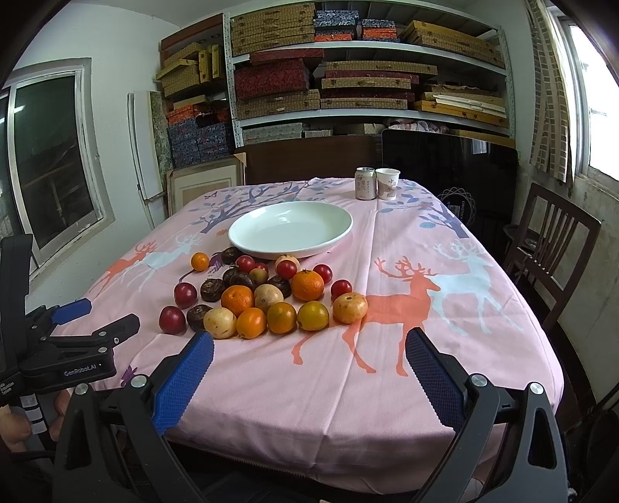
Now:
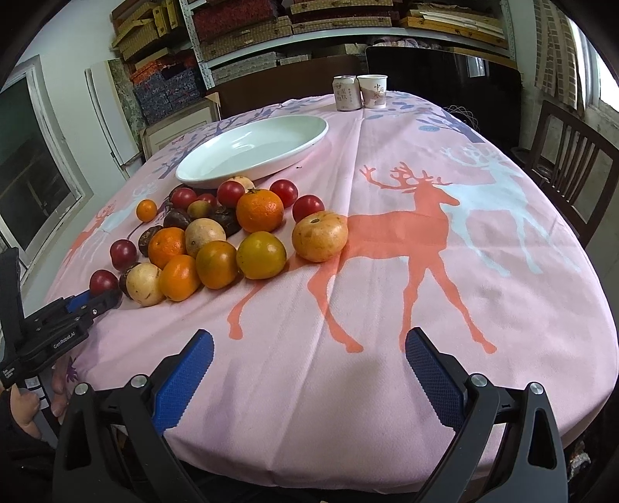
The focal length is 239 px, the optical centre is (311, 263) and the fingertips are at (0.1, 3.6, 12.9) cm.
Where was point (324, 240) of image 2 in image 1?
[355, 310]
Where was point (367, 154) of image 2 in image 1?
[379, 248]
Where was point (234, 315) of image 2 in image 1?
[295, 351]
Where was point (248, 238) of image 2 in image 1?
[306, 304]
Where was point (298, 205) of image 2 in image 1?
[336, 286]
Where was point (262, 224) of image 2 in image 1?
[310, 294]
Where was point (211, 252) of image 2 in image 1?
[279, 309]
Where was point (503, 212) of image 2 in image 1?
[470, 294]
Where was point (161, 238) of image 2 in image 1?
[235, 292]
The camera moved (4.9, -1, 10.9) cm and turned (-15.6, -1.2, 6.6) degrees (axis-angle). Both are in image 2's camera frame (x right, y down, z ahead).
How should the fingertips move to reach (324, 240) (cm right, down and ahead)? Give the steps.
In image 1: (355, 310)
Lens distortion: small
Without the rotation = (355, 310) rotated by (15.6, 1.2, -6.6) degrees = (361, 239)
Parallax in x = 361 − 324 = 37 px
Pixels from centre = 361 − 311 = 50 px
Depth = (focal length × move right − pixels from centre × move ahead) ÷ parallax = (239 × 4.9 − 50 × 10.9) ÷ 37 = (1171.1 − 545) ÷ 37 = 626.1 ÷ 37 = 16.9 cm
Right of the camera = (x − centre x) × depth ÷ focal length = (324 − 311) × 16.9 ÷ 239 = 0.9 cm
Down from the camera = (y − centre y) × depth ÷ focal length = (240 − 263) × 16.9 ÷ 239 = -1.6 cm
From the fingertips = (right, down, depth) − fingertips = (0.9, -1.6, 16.9) − (0.1, 3.6, 12.9) = (0.8, -5.2, 4.0) cm
Between the fingers? no
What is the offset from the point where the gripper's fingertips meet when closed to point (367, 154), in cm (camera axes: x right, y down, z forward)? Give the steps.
In image 1: (379, 248)
Lens distortion: too large to triangulate
Estimated depth ≈ 29.4 cm
Right of the camera ≈ 7.6 cm
Down from the camera ≈ -14.9 cm
From the fingertips = (right, down, depth) − fingertips = (7.6, -14.9, 29.4) − (0.1, 3.6, 12.9) = (7.5, -18.5, 16.5) cm
Between the fingers? no
